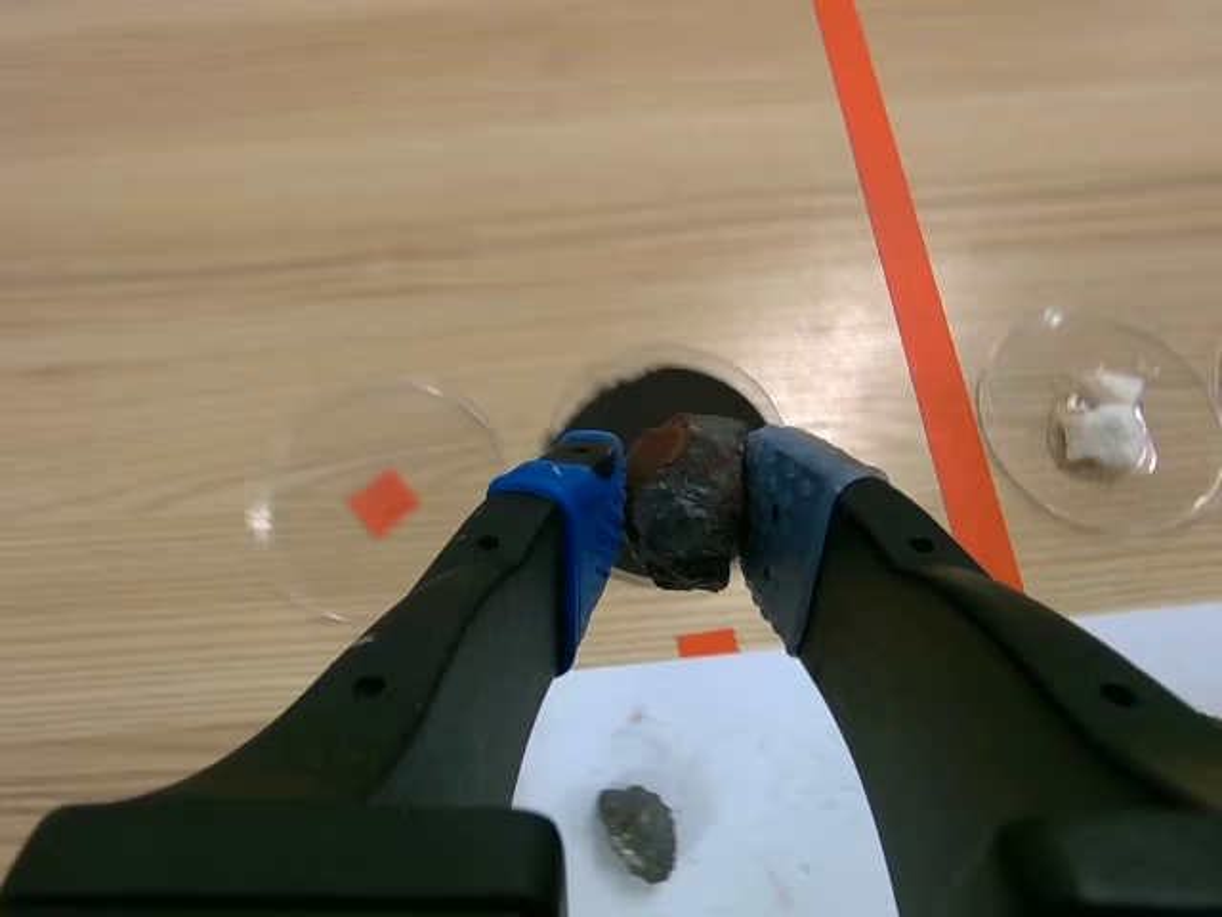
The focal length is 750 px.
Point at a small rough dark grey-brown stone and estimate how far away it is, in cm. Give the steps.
Pixel: (638, 822)
Opposite edges: (612, 844), (672, 819)
Size in pixels = √((672 - 612)² + (844 - 819)²) = 65 px
Actual size ≈ 1.9 cm
Distance from the camera = focal length · actual size / size in pixels = 750 · 1.9 / 65 = 21.9 cm
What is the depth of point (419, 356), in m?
0.291
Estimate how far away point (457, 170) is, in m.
0.324
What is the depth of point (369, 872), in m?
0.046
